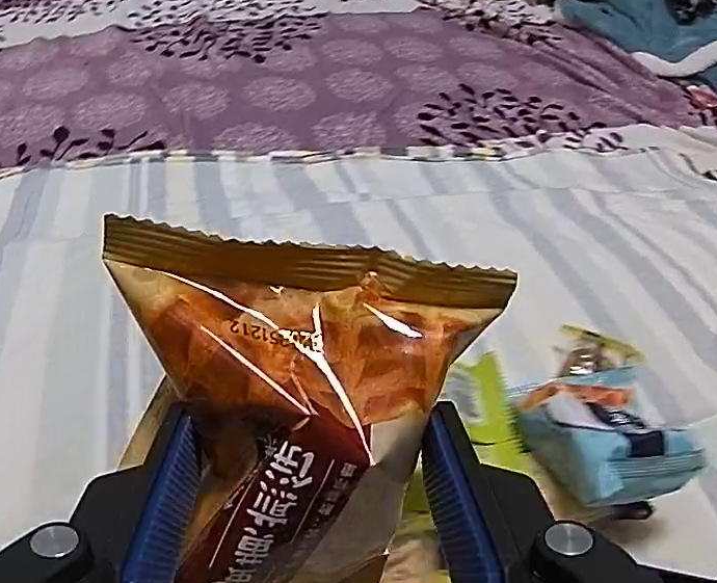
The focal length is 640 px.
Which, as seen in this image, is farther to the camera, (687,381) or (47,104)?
(47,104)

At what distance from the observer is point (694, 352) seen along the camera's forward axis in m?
0.399

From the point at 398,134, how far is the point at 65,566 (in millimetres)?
739

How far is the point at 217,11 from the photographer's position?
1049mm

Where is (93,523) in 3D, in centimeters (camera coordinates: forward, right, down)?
(7.8, -3.6, 3.2)

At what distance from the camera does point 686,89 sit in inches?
41.59

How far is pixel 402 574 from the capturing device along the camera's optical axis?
22.4 cm

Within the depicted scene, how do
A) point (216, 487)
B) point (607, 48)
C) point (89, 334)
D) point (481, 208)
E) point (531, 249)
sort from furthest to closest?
point (607, 48) → point (481, 208) → point (531, 249) → point (89, 334) → point (216, 487)

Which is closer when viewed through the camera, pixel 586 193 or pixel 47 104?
pixel 586 193

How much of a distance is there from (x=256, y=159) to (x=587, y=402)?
48.8 cm

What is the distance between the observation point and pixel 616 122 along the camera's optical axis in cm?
89.3

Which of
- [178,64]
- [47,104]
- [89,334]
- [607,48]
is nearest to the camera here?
[89,334]

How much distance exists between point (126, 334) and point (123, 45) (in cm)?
70.5

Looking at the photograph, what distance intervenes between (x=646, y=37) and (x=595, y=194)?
818 millimetres

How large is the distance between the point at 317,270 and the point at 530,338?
311 millimetres

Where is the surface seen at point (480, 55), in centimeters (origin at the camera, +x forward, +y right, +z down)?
(102.0, 21.2, -39.6)

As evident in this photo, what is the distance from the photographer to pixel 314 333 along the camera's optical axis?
111 mm

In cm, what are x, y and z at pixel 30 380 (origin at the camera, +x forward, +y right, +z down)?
(33.9, -19.1, 5.5)

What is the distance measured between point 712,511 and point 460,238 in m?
0.279

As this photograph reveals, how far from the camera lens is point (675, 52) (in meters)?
1.107

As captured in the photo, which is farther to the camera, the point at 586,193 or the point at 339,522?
the point at 586,193

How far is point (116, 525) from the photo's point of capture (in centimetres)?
7.8

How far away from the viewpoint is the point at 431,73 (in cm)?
93.3
